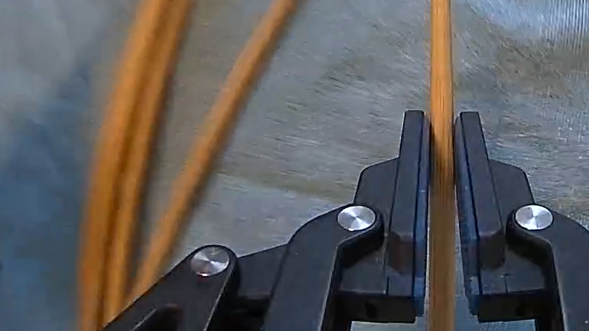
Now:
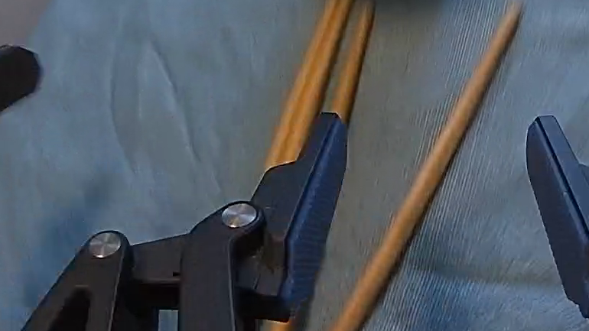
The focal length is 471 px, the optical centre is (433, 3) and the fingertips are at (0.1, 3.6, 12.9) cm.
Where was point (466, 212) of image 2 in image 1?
[266, 123]
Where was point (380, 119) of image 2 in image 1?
[205, 39]
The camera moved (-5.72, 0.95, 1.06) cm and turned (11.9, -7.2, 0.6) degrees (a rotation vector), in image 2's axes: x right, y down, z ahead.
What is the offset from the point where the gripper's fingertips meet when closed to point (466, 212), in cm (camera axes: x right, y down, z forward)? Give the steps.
Same point in image 1: (266, 123)
Lens distortion: too large to triangulate
Depth by eye ≈ 16.0 cm
Right of the camera ≈ 1.2 cm
Down from the camera ≈ 7.7 cm
Offset = (right, down, depth) - fingertips = (1.2, 7.7, 16.0) - (0.1, 3.6, 12.9) = (1.1, 4.1, 3.1) cm
Between the fingers? no
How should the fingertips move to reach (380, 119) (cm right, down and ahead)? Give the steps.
Same point in image 1: (205, 39)
Lens distortion: too large to triangulate
Depth by eye ≈ 19.3 cm
Right of the camera = (x - centre x) · depth / focal length = (380 - 433) · 19.3 / 471 = -2.2 cm
Down from the camera = (y - centre y) · depth / focal length = (119 - 3) · 19.3 / 471 = 4.8 cm
Offset = (right, down, depth) - fingertips = (-2.2, 4.8, 19.3) - (0.1, 3.6, 12.9) = (-2.3, 1.2, 6.4) cm
Between the fingers? no
